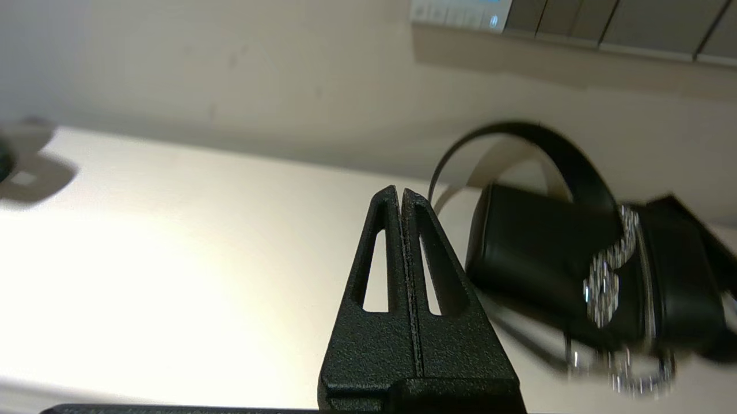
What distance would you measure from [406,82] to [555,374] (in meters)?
0.304

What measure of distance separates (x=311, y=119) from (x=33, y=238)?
0.290 metres

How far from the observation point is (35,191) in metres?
0.377

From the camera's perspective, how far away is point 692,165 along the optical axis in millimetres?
409

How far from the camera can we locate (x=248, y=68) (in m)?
0.409

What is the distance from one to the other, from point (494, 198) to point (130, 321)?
0.321 m

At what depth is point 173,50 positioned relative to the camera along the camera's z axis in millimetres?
407

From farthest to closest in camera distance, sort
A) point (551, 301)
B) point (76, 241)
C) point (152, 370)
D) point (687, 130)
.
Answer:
point (687, 130)
point (76, 241)
point (551, 301)
point (152, 370)

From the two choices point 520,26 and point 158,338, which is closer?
point 158,338

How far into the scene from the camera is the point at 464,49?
36.5 centimetres

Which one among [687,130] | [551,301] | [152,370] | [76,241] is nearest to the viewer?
[152,370]

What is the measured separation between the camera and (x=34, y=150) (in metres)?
0.423

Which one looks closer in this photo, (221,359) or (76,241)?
(221,359)

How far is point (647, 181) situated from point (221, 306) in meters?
0.472

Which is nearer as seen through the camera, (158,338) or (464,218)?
(158,338)

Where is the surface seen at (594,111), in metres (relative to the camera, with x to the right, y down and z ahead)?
(0.234, -0.106, 0.386)

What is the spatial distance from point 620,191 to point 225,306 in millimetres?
450

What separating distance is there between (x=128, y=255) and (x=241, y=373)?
0.158m

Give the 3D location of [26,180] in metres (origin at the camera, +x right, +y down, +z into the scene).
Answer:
(-0.359, -0.035, 0.388)

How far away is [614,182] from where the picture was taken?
1.432 ft

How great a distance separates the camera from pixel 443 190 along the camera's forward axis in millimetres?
445

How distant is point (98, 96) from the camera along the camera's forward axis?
459 millimetres

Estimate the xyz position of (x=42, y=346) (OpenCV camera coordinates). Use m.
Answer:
(-0.232, 0.095, 0.264)
